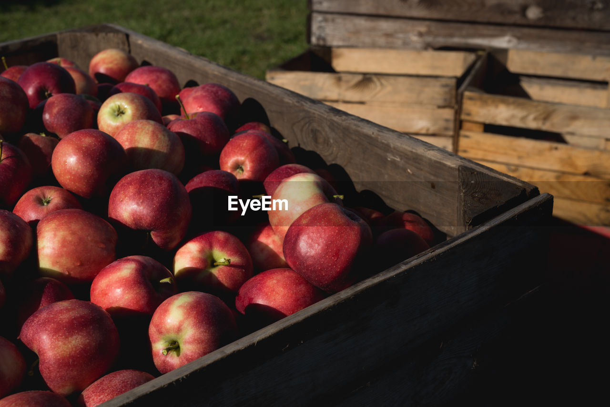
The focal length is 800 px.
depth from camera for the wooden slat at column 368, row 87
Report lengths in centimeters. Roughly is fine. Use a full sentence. The range from the camera to the wooden slat at column 368, row 87 is 181 centimetres.
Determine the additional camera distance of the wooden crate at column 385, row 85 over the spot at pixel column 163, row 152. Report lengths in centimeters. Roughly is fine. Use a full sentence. Relative to the camera, the wooden crate at column 385, row 85 is deeper than the spot at pixel column 163, row 152 by 57 centimetres.
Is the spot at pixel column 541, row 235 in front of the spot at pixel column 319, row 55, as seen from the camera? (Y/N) Y.
